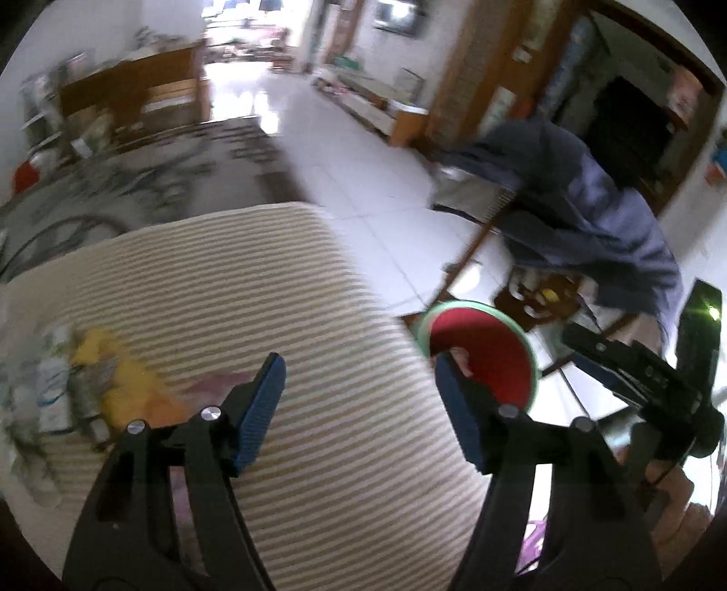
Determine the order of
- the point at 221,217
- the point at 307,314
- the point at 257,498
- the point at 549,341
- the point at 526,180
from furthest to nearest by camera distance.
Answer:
the point at 549,341
the point at 526,180
the point at 221,217
the point at 307,314
the point at 257,498

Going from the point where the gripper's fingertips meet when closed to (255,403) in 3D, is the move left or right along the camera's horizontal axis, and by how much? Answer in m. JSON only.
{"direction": "left", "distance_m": 0.035}

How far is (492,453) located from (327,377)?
0.199 m

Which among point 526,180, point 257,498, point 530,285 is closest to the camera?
point 257,498

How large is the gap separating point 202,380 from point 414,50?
10.164ft

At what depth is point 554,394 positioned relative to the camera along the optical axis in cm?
120.7

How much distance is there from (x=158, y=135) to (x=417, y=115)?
2291 millimetres

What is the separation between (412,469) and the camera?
0.677 feet

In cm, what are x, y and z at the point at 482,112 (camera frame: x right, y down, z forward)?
(96.5, -137.3, 177.6)

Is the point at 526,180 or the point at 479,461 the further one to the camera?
the point at 526,180

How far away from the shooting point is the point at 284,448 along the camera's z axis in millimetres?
197

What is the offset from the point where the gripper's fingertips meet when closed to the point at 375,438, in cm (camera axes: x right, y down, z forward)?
(1.2, 10.0, 9.0)

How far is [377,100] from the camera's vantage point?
224.5 cm

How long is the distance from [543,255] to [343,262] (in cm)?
40.1

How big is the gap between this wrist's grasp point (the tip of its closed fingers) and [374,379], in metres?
0.136

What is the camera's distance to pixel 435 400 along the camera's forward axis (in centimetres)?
25.5

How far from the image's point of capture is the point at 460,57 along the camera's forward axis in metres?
1.627

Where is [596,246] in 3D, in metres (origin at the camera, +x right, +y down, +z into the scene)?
(0.418, -0.068, 0.363)

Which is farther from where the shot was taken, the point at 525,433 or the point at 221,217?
the point at 221,217

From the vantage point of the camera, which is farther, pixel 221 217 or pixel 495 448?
pixel 221 217

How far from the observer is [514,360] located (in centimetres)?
44.5

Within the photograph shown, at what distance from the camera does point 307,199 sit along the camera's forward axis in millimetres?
398

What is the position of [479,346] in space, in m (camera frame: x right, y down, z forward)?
(0.232, 0.121, 0.509)

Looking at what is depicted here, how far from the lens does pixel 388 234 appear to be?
1554 mm

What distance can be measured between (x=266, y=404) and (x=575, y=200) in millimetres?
525

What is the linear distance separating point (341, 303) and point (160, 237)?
0.247m

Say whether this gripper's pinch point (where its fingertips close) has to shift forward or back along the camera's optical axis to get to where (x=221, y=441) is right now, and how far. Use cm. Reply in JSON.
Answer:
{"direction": "back", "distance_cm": 6.5}
